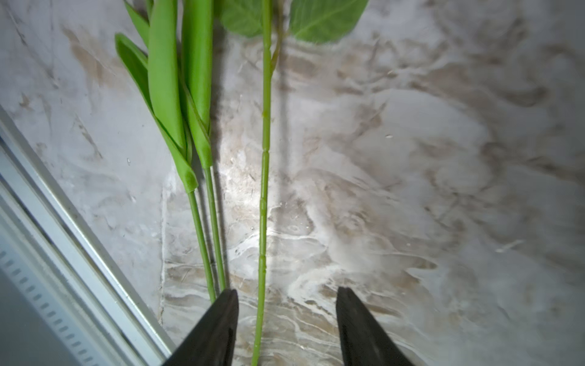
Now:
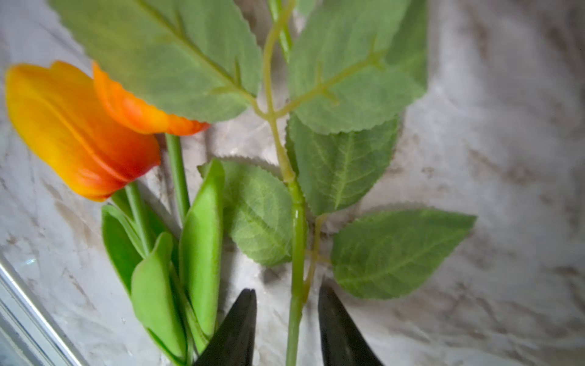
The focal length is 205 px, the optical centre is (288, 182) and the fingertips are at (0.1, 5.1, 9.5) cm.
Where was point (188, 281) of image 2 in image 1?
[188, 73]
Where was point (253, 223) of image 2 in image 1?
[235, 4]
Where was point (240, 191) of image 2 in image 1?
out of view
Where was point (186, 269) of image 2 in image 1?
[186, 61]
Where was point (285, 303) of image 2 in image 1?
[261, 92]
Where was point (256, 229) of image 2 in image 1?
[237, 9]
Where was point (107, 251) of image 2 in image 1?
[123, 63]
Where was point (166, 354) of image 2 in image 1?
[169, 144]
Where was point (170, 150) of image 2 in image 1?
out of view
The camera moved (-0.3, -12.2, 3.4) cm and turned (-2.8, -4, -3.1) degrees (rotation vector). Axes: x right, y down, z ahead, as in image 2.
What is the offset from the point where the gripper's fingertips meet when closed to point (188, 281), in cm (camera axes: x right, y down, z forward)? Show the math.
Match in image 1: (188, 73)
Lens distortion: small, but non-square pixels can throw off triangulation
Depth ~ 9.7 cm
Right of the camera ~ -4.7 cm
Down from the camera ~ 4.4 cm
Offset = (right, down, depth) - fingertips = (-4.7, 4.4, 9.7) - (0.1, 5.1, 9.5) = (-4.8, -0.7, 0.2) cm
Is that point where the fingertips would close? maybe
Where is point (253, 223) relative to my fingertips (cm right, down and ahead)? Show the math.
Match in image 1: (235, 4)
Lens distortion: small, but non-square pixels can throw off triangulation
Depth ~ 8.6 cm
Right of the camera = (x - centre x) * depth / focal length = (253 - 288) * 8.6 / 205 = -1.5 cm
Down from the camera = (y - centre y) * depth / focal length = (223 - 182) * 8.6 / 205 = 1.7 cm
Offset = (right, down, depth) - fingertips = (-1.5, 1.7, 8.6) - (0.1, 5.1, 9.5) = (-1.6, -3.4, -0.9) cm
Is that point where the fingertips would close? no
